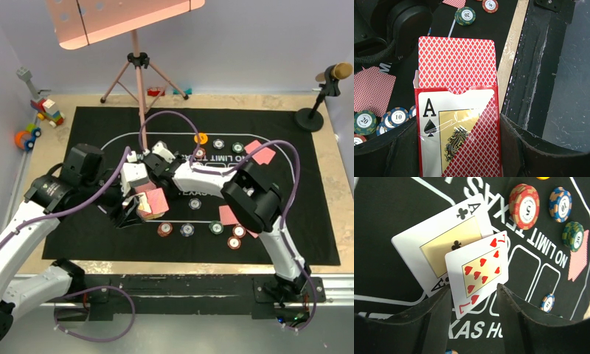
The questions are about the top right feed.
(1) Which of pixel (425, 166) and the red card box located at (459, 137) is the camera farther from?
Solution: the red card box located at (459, 137)
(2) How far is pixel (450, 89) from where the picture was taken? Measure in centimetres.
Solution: 11.9 centimetres
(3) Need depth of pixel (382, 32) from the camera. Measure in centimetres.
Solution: 13.7 centimetres
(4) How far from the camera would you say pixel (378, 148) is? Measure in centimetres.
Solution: 6.5 centimetres
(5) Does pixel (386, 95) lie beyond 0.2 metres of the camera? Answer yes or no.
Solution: yes
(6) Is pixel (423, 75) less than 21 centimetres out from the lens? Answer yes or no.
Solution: yes
